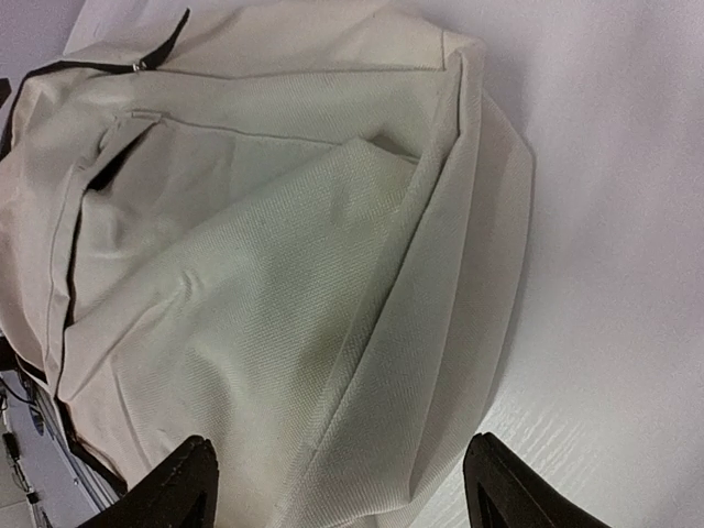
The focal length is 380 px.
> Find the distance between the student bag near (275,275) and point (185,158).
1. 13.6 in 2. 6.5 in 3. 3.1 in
3. 3.1 in
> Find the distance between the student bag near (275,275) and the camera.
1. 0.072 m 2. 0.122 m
2. 0.122 m
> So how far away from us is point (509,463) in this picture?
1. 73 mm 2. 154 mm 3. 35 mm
1. 73 mm
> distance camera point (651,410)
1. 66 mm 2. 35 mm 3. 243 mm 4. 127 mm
4. 127 mm
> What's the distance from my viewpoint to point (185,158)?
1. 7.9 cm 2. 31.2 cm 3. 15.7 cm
3. 15.7 cm
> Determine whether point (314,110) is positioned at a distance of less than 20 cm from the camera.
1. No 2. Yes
2. Yes
